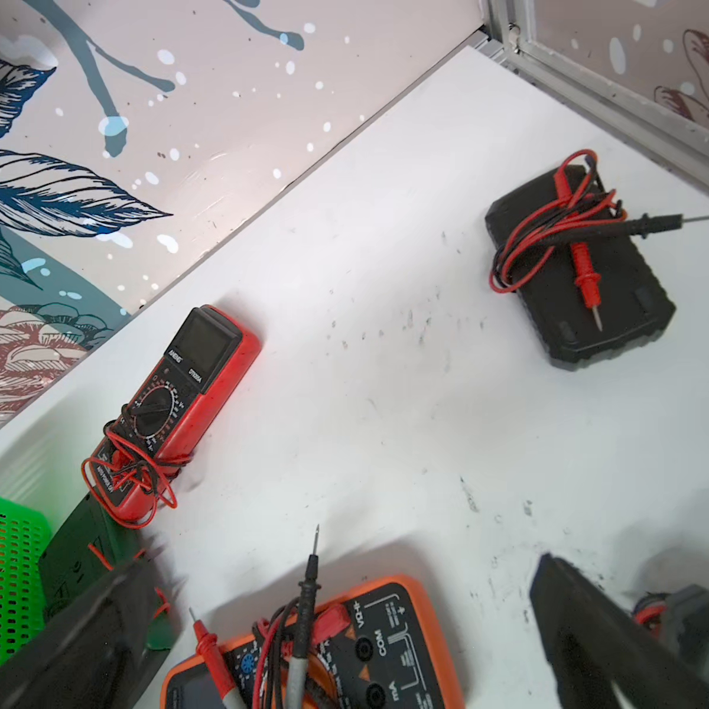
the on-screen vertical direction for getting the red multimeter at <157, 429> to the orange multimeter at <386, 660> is down
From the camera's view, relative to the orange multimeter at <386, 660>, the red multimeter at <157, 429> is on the left.
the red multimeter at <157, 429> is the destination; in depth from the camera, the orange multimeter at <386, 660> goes farther
